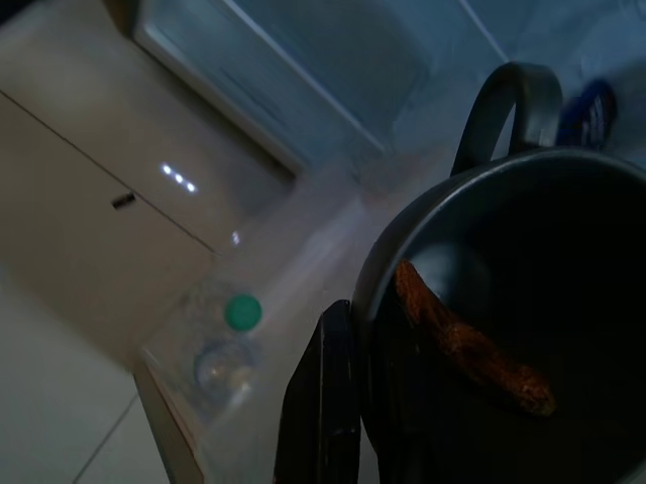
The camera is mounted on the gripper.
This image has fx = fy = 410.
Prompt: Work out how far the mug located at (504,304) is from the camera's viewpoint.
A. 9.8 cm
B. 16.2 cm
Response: B.

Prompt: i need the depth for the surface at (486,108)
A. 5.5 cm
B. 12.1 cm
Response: B.

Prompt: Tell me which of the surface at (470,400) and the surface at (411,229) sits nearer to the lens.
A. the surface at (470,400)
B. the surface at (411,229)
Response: B.

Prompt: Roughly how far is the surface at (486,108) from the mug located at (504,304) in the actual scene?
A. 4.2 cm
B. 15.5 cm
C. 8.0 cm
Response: C.

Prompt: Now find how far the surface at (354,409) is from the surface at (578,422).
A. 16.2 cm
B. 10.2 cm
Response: B.

